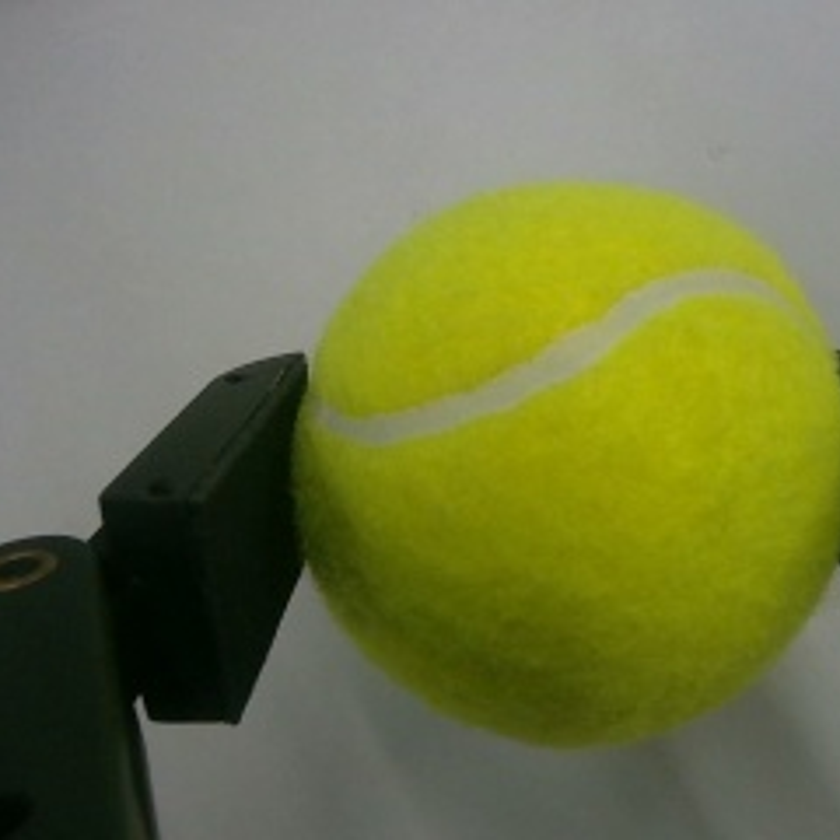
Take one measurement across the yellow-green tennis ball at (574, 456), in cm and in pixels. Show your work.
Actual size ≈ 6.1 cm
Edge pixels: (574, 183), (574, 743)
Size in pixels = 743 − 183 = 560 px
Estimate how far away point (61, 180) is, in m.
0.173
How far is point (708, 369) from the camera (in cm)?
7.4
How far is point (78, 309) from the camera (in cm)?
16.3
